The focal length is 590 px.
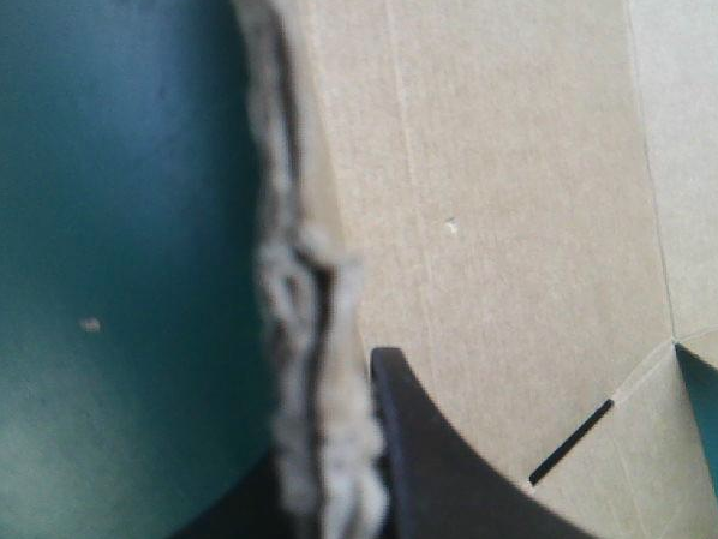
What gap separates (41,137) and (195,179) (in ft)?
0.18

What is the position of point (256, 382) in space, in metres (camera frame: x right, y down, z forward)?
(-0.041, 0.045, 0.240)

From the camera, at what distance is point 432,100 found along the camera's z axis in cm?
24.8

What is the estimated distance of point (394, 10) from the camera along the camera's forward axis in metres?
0.24

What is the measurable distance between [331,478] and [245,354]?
16.8cm

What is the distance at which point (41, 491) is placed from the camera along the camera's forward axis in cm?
22.6

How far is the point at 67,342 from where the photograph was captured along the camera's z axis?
22.4cm

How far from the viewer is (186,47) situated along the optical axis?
8.85 inches

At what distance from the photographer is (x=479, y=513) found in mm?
66

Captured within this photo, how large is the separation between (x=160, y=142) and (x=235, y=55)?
4.5cm

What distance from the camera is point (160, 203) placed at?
0.745 feet

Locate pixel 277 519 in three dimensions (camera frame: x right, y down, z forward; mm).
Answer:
(-9, 27, 66)

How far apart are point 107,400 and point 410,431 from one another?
7.00 inches

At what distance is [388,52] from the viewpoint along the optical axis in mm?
240

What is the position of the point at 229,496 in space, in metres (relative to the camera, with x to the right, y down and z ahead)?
(-0.015, 0.027, 0.072)

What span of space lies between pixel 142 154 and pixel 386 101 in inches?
3.86

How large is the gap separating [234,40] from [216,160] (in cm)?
4.7

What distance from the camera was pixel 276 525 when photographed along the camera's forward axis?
65 millimetres
